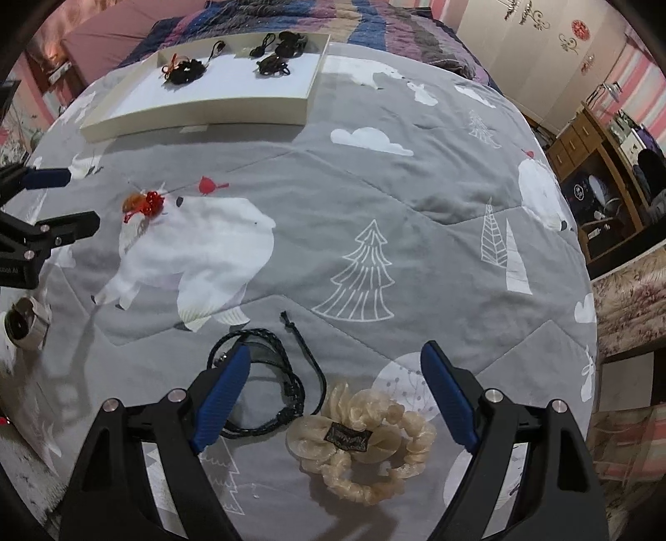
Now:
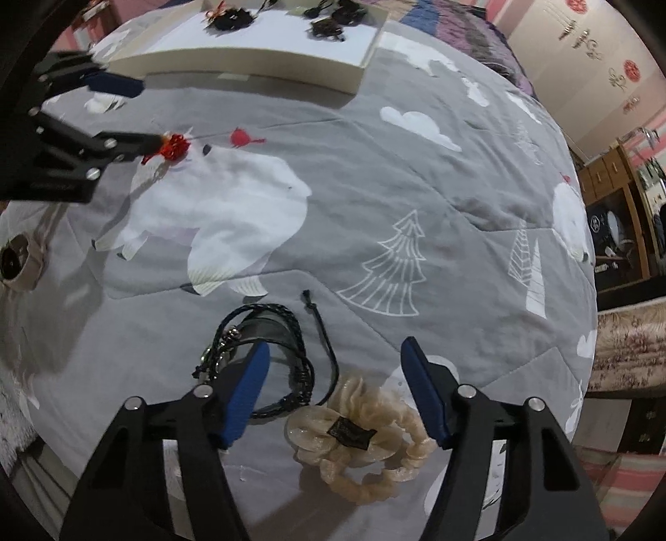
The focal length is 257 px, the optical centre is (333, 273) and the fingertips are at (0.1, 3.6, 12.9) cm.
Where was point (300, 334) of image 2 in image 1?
[283, 352]
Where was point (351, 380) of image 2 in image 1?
[338, 387]
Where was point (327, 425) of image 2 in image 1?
[323, 432]
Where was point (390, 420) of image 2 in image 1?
[381, 419]
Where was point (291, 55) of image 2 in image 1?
[242, 100]
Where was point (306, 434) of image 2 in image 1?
[306, 444]
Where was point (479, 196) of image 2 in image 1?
[437, 193]
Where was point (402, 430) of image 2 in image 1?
[396, 427]
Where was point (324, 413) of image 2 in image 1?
[318, 422]
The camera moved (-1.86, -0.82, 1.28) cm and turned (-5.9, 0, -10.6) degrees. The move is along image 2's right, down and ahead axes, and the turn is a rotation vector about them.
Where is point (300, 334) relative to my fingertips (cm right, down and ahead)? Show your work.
Same point in image 1: (283, 352)
Lens distortion: small
Corrected for the turn = (283, 352) rotated by (5.9, 0, 10.6) degrees = (273, 314)
Shift in x = 273 - 300 = -27 px
Pixels from centre = 273 - 333 = -60 px
Depth = (focal length * move right - pixels from centre * move ahead) / shift = (257 * (-1.86) - (-60) * 1.28) / (-27) = (-478.02 - (-76.8)) / (-27) = -401.22 / (-27) = 14.9 cm
Right of the camera = (x - centre x) * depth / focal length = (300 - 333) * 14.9 / 257 = -1.9 cm
Down from the camera = (y - centre y) * depth / focal length = (334 - 273) * 14.9 / 257 = 3.5 cm
Offset = (right, down, depth) - fingertips = (-1.9, 3.5, 14.9) - (0.1, 3.6, 12.9) = (-2.0, -0.1, 2.0) cm
Between the fingers? no
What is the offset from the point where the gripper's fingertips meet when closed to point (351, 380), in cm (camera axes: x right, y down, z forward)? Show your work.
Same point in image 1: (338, 387)
Lens distortion: too large to triangulate
Estimated depth ~ 13.6 cm
Right of the camera ~ 1.0 cm
Down from the camera ~ 6.1 cm
Offset = (right, down, depth) - fingertips = (1.0, 6.1, 13.6) - (0.1, 3.6, 12.9) = (0.9, 2.5, 0.7) cm
Between the fingers? no
